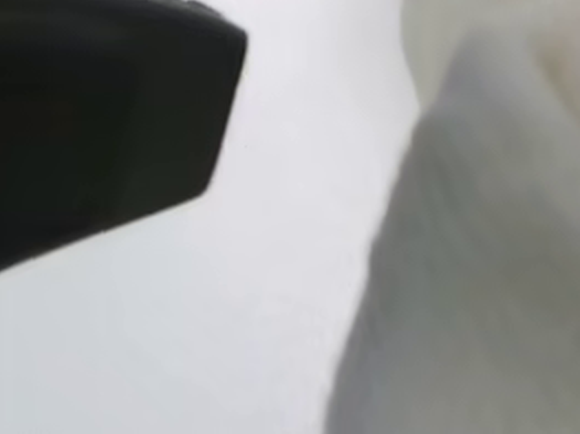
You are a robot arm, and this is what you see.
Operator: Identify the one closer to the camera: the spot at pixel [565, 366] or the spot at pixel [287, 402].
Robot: the spot at pixel [565, 366]
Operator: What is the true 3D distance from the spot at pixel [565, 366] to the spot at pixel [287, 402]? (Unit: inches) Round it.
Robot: 6 inches
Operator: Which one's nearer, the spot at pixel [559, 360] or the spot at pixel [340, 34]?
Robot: the spot at pixel [559, 360]
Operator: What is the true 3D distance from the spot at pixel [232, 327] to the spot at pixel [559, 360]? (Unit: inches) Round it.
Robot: 6 inches
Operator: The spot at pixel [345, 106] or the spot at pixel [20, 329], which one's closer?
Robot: the spot at pixel [345, 106]
